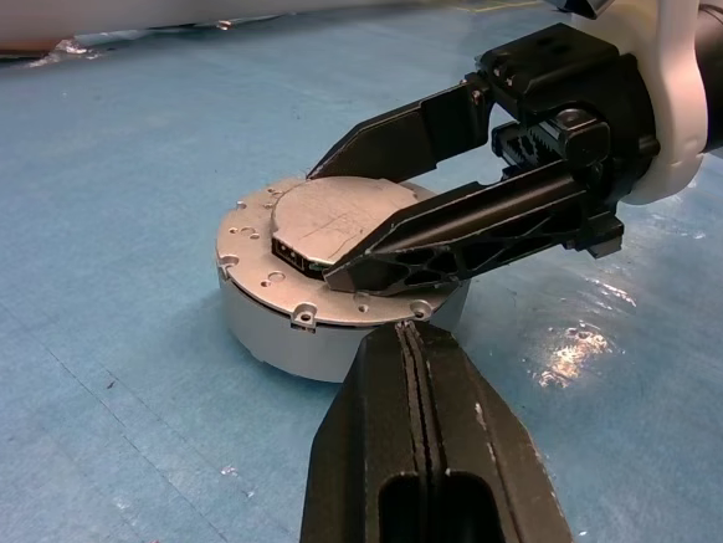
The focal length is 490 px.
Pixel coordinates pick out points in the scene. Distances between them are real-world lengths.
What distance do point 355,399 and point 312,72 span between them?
0.446m

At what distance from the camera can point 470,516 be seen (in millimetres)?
60

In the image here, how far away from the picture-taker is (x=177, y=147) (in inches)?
12.69

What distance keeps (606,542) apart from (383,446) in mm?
112

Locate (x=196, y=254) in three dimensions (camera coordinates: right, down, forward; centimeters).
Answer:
(-7.7, -0.8, 22.9)

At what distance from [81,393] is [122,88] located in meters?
0.325

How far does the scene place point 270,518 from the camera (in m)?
0.133

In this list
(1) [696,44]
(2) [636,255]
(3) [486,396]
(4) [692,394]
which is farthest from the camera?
(2) [636,255]

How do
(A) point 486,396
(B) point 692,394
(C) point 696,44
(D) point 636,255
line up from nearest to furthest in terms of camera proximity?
(A) point 486,396 < (C) point 696,44 < (B) point 692,394 < (D) point 636,255

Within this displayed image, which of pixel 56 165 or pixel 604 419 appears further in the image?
pixel 56 165

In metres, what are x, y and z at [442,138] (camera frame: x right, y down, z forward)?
(0.031, -0.051, 0.187)

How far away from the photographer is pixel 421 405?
0.228 feet

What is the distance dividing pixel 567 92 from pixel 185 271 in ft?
0.544

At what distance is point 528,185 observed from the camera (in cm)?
13.7

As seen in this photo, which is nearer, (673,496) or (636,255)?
(673,496)

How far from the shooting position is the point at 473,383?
74 mm

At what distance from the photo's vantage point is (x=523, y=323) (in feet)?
0.669

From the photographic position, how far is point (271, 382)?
0.564 ft

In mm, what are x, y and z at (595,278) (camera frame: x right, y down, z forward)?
(112, 4, 234)

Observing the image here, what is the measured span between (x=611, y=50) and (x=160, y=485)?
179 millimetres

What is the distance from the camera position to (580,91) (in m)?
0.138

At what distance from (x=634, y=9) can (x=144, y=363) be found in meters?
0.189
